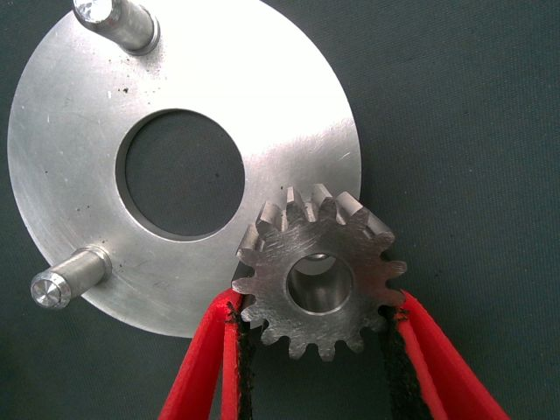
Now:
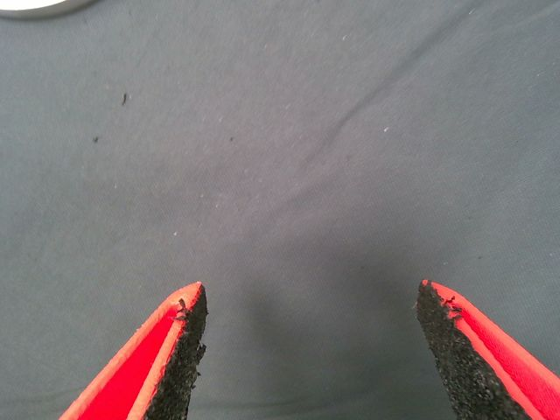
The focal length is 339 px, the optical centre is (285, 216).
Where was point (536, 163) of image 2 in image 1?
out of view
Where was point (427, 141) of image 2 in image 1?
out of view
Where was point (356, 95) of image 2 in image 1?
out of view
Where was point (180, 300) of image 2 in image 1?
on the gripper
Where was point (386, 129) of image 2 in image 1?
out of view
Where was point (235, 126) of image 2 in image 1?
out of view
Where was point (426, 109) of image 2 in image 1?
out of view
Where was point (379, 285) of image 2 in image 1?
out of view
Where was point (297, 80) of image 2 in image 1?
out of view
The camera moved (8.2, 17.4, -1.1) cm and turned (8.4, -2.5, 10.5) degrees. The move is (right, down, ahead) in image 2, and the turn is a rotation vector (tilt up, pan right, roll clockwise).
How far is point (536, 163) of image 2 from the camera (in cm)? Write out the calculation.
Match in image 1: out of view, so can't triangulate
Depth by eye ≈ 14.3 cm
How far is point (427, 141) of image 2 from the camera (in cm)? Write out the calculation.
Match in image 1: out of view, so can't triangulate
Depth by eye ≈ 14.4 cm
